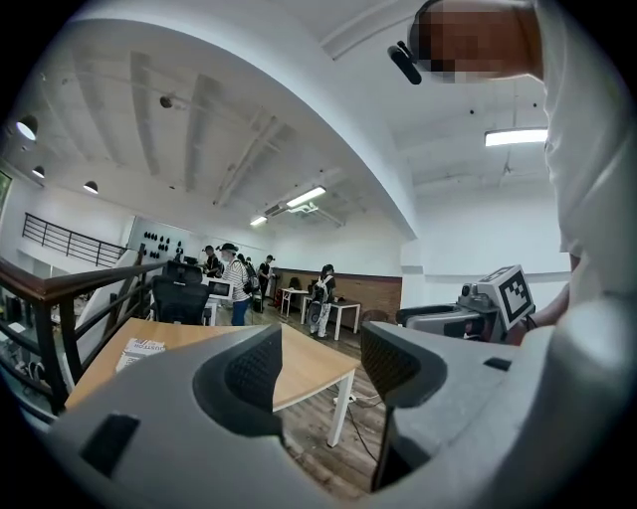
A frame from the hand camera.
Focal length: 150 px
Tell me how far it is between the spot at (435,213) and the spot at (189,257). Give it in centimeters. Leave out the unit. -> 813
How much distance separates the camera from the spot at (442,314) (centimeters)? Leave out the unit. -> 16
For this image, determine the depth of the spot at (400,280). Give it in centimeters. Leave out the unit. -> 292
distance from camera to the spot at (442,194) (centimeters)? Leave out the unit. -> 243
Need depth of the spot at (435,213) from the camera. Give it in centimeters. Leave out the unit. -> 251
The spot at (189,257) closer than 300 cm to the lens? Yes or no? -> no
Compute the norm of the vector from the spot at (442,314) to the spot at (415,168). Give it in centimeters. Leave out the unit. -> 309
